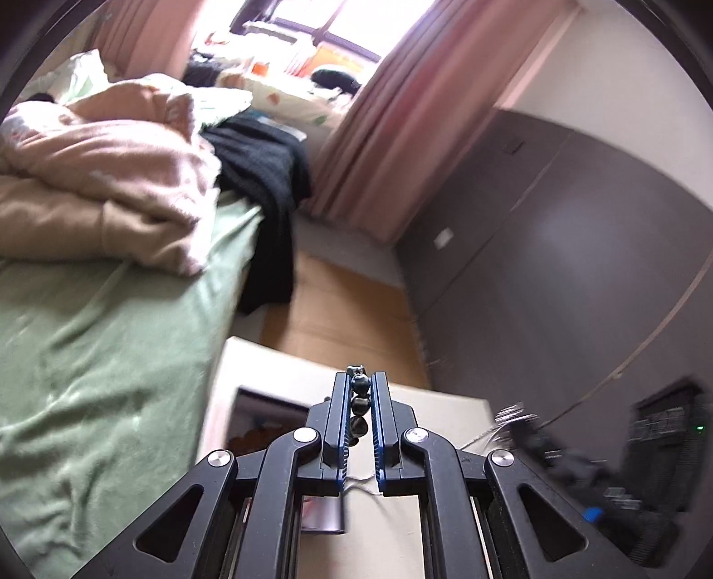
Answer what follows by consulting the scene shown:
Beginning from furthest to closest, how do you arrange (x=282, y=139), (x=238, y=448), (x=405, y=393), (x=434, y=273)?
(x=434, y=273), (x=282, y=139), (x=405, y=393), (x=238, y=448)

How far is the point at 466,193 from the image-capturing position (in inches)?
50.51

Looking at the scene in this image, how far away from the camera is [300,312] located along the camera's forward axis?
102.4 centimetres

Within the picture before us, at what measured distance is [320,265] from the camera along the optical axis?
1.306 m

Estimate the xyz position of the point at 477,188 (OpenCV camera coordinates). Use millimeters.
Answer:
(591, -505, 1220)

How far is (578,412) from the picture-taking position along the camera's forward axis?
494 mm

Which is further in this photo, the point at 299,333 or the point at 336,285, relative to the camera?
the point at 336,285

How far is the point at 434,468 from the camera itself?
0.059 m

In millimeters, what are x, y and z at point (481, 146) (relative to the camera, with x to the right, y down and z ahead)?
(673, -788, 1267)

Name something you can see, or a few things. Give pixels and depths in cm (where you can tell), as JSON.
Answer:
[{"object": "dark bead strand", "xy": [360, 403]}, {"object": "black box", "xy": [261, 415], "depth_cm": 23.0}, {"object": "green bed", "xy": [107, 333]}]

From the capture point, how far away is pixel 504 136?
43.89 inches

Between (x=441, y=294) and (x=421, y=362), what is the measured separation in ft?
1.034

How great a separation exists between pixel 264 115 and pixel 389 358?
1.349 m

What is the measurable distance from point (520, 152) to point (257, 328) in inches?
51.60

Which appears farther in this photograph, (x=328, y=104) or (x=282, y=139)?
(x=328, y=104)

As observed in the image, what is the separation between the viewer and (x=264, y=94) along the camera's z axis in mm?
1181

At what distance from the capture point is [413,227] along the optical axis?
1.666 metres

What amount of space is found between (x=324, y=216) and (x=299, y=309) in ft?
2.436
